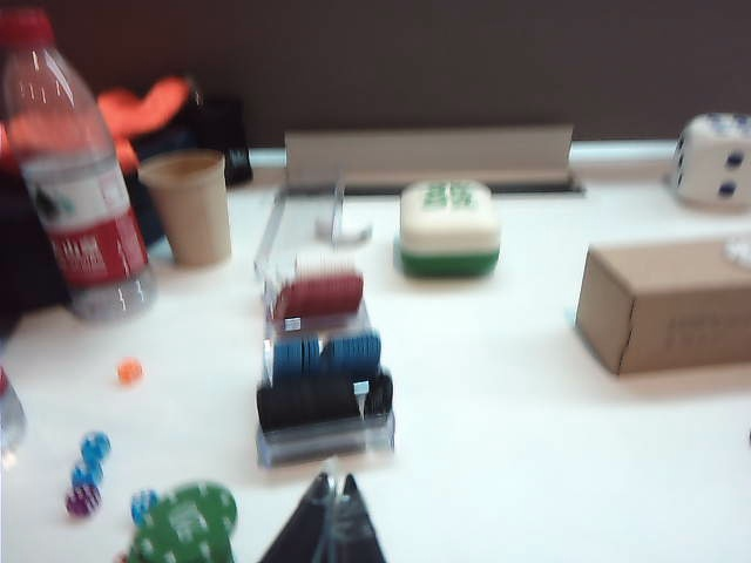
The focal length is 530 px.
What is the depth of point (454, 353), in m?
0.381
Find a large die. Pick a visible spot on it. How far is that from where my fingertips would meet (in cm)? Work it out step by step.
Where the fingertips would meet: at (333, 496), depth ≈ 9.5 cm
Large die: at (712, 151), depth ≈ 55.3 cm
Ahead = object depth - fingertip depth = 55.3 - 9.5 = 45.8 cm
Right of the fingertips ≈ 34.7 cm
Down from the fingertips ≈ -17.3 cm
Total distance = √(ahead² + right² + down²) = √(45.8² + 34.7² + (-17.3)²) = 60.0 cm
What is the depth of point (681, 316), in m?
0.331
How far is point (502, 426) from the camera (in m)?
0.319
